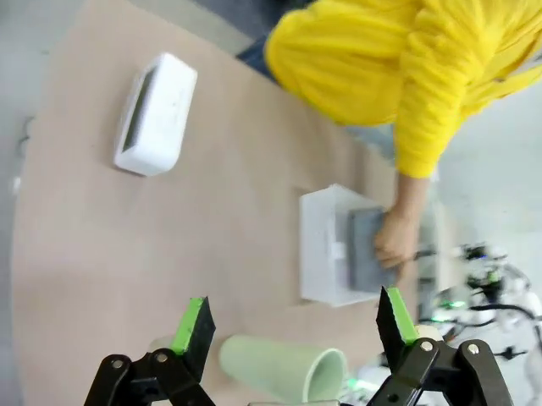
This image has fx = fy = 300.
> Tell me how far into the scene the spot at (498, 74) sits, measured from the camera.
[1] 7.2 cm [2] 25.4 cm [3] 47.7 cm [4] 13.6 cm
3
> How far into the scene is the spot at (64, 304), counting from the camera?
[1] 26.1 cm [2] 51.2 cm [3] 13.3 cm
1
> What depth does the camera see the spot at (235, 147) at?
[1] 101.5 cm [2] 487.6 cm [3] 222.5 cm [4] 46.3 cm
4
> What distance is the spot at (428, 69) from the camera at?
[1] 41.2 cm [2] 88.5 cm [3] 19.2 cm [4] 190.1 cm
1
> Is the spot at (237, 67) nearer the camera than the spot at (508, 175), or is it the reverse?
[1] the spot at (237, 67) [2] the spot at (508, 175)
1
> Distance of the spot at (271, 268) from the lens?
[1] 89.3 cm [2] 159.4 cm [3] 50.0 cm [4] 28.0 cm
3
